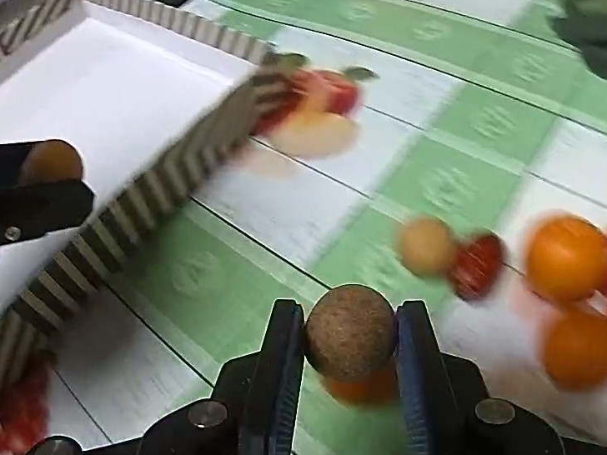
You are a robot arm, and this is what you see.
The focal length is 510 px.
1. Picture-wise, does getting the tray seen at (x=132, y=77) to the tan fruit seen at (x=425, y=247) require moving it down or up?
down
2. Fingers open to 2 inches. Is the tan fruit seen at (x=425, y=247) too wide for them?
no
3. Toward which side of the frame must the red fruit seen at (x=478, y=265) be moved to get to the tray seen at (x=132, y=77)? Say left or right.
left
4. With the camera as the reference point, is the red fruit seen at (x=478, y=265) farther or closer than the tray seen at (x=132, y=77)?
closer
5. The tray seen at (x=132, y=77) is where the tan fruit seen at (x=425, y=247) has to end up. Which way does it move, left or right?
left
